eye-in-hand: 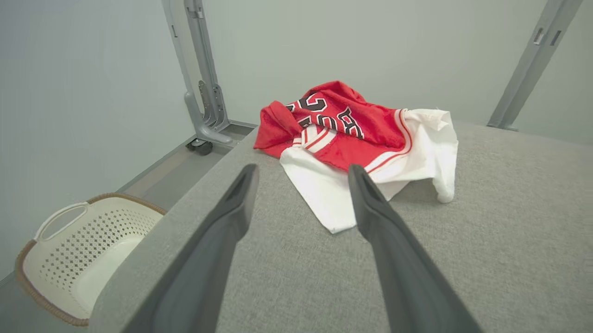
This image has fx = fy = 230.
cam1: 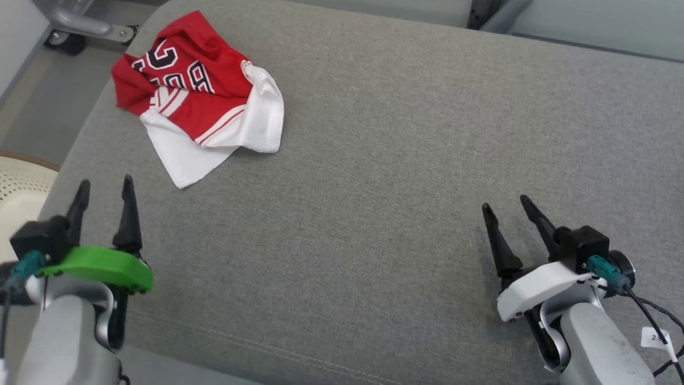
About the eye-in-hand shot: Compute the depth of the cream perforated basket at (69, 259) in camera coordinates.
Maybe 495mm.
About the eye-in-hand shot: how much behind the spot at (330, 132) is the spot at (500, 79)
Roughly 281mm.
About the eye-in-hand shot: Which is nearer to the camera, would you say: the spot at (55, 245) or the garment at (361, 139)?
the garment at (361, 139)
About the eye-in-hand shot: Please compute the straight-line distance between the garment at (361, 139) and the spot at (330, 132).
Estimated: 43mm.
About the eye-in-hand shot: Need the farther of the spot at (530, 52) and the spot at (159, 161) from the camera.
The spot at (159, 161) is the farther one.
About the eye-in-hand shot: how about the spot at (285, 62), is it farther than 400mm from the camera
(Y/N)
Y.
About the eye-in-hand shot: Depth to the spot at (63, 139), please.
Looks like 522mm.
